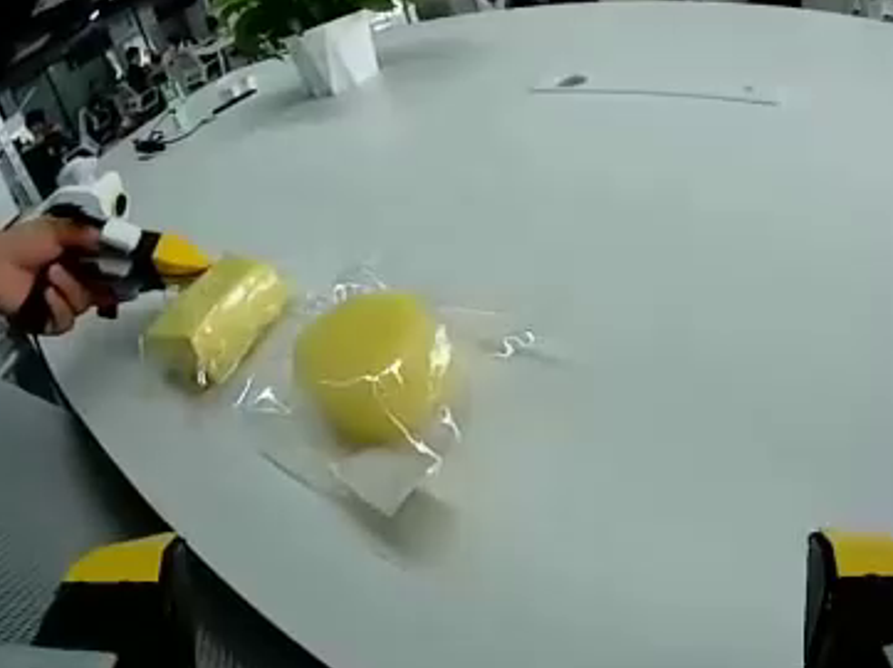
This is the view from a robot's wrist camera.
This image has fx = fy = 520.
[INFO] grip width for the round yellow silicone block: 0.07 metres
